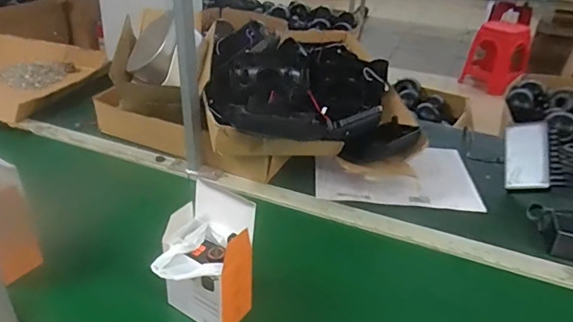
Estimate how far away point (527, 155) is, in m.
0.876
